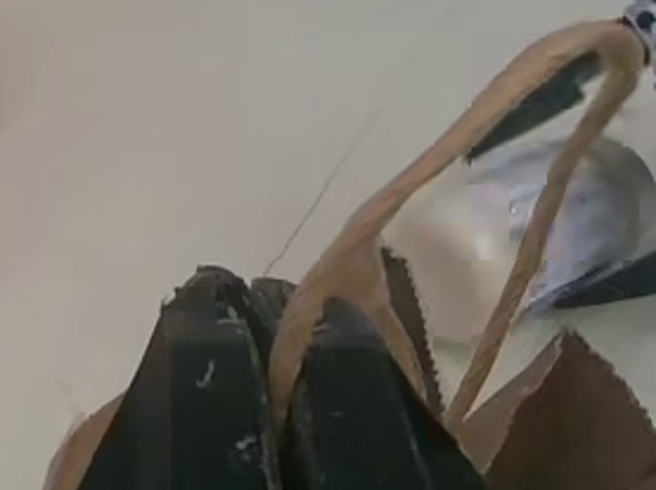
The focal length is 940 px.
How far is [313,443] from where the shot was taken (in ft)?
0.217

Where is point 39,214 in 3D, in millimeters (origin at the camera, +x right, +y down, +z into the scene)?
(-130, -14, 411)

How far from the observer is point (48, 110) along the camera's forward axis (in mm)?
472

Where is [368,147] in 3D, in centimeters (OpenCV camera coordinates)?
(1.8, -4.8, 47.1)

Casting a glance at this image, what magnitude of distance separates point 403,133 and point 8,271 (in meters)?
0.209

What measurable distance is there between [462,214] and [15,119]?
0.241m

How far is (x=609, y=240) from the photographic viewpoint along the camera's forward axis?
0.367 m

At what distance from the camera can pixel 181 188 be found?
17.06 inches

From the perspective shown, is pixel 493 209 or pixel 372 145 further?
pixel 372 145

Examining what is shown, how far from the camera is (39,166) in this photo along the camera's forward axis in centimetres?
43.7

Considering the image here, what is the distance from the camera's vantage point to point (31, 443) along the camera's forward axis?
0.319 metres

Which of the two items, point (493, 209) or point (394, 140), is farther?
point (394, 140)

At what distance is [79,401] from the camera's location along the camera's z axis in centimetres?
33.5

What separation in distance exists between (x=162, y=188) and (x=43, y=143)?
70 millimetres

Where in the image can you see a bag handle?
(557, 195)

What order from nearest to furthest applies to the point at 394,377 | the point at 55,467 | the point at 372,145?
1. the point at 394,377
2. the point at 55,467
3. the point at 372,145

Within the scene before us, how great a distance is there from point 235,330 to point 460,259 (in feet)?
0.927

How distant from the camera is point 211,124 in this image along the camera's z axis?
1.557ft
